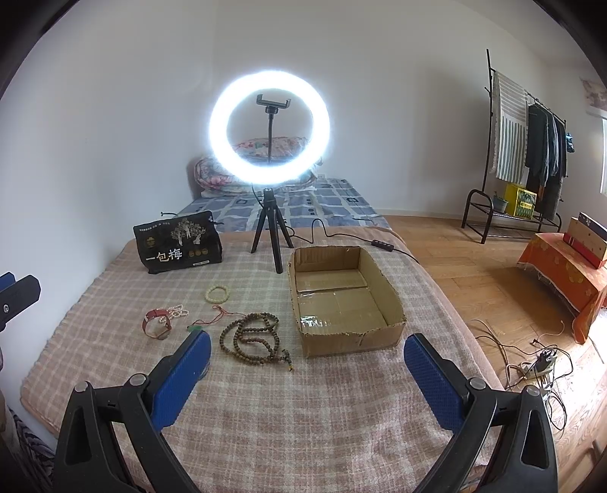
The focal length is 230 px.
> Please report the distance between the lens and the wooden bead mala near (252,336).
That's 0.388 m.
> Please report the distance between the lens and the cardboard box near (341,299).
That's 0.464 m.
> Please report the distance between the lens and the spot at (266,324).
That's 0.407 m.
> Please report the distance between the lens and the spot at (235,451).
That's 0.211 m.
